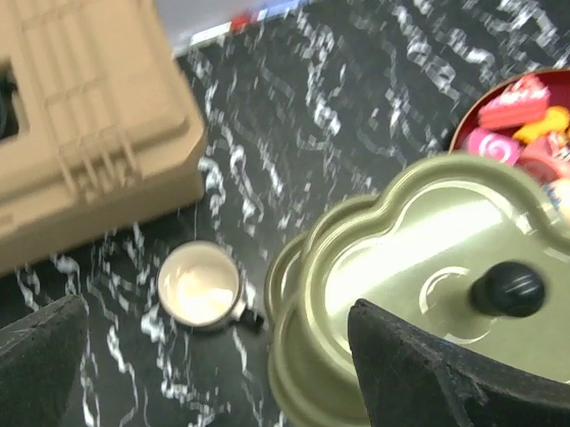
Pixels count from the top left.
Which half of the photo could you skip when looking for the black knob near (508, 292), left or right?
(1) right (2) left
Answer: 2
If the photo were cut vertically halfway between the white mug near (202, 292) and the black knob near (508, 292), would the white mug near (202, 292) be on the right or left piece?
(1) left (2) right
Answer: 1
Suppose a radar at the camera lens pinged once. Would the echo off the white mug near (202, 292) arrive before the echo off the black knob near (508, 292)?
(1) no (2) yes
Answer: 1
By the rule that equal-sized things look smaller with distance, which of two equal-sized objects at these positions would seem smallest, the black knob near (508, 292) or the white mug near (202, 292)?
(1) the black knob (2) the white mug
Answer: 2
